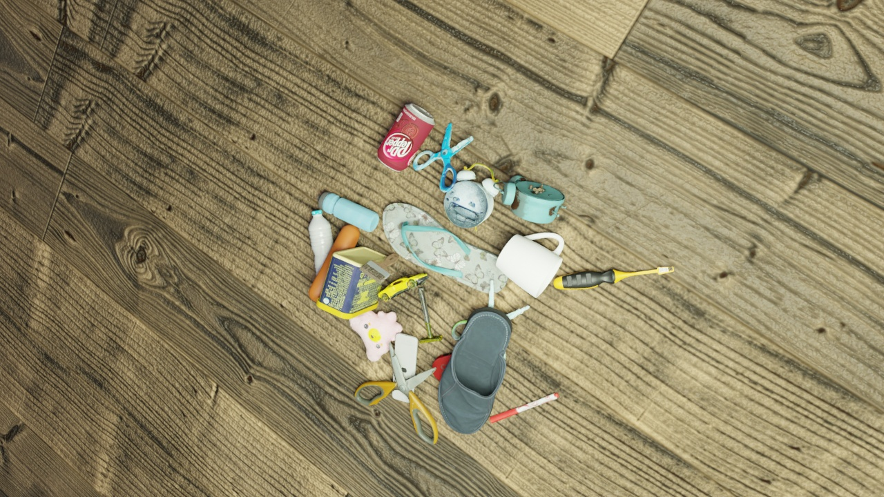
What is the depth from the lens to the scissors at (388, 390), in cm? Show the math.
Edges: (355, 389), (437, 440)
Physical size across the line of sight ~ 18.8 cm
Size in the image = sqrt((437 - 355)**2 + (440 - 389)**2) = 97 px
Focal length ~ 630 px
Distance from the camera = focal length * physical size / size in the image = 630 * 18.8 / 97 = 122.1 cm
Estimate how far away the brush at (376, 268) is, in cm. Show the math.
Edges: (394, 253), (378, 282)
Physical size across the line of sight ~ 6.1 cm
Size in the image = sqrt((394 - 378)**2 + (282 - 253)**2) = 33 px
Distance from the camera = focal length * physical size / size in the image = 630 * 6.1 / 33 = 116.5 cm
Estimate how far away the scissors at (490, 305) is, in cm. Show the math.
Edges: (494, 283), (451, 334)
Physical size across the line of sight ~ 12.1 cm
Size in the image = sqrt((494 - 451)**2 + (334 - 283)**2) = 67 px
Distance from the camera = focal length * physical size / size in the image = 630 * 12.1 / 67 = 113.8 cm
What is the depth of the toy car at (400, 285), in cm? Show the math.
Edges: (378, 297), (426, 273)
Physical size across the line of sight ~ 10.2 cm
Size in the image = sqrt((426 - 378)**2 + (297 - 273)**2) = 54 px
Distance from the camera = focal length * physical size / size in the image = 630 * 10.2 / 54 = 119.0 cm
